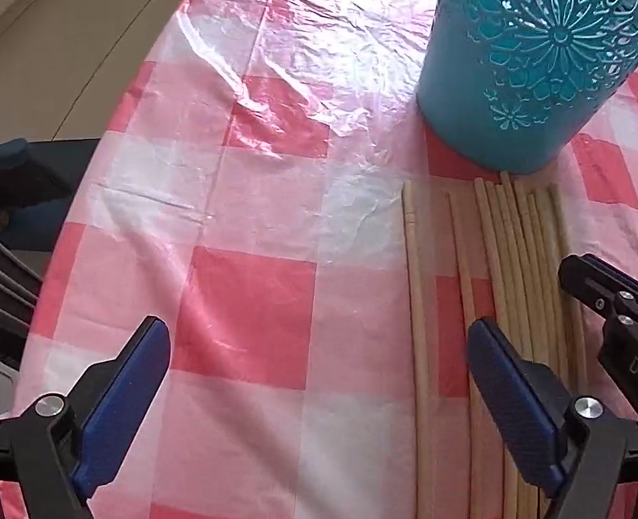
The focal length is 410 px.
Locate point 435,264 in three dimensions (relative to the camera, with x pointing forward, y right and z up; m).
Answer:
(0.188, 0.055, -0.003)

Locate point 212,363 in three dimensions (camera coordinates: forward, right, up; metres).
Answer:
(0.156, -0.042, -0.042)

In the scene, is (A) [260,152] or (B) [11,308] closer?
(A) [260,152]

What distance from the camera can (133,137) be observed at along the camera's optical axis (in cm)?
19.4

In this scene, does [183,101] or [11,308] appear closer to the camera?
[183,101]

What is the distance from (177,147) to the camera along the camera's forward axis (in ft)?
0.64

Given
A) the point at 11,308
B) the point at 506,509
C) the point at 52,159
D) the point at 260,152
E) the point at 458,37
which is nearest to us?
the point at 506,509

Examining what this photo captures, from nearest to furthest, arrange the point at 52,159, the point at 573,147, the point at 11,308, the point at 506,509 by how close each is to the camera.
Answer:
the point at 506,509
the point at 573,147
the point at 11,308
the point at 52,159

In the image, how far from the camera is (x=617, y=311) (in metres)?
0.14

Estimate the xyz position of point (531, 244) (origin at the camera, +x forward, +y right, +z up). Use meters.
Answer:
(0.197, 0.113, 0.005)

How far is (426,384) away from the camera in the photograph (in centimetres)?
16.3

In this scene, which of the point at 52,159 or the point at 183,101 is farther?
the point at 52,159

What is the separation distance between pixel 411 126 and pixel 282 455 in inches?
7.16

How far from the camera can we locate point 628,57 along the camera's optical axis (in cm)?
12.1

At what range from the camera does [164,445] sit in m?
0.14

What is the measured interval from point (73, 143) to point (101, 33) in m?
0.38

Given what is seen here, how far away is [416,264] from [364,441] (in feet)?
0.27

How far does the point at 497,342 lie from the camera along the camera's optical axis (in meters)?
0.10

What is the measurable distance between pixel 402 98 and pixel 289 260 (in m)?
0.13

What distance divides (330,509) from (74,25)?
1.20m

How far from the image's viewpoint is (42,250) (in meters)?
0.57

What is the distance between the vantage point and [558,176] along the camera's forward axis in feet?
0.72

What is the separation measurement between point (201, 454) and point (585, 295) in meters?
0.18
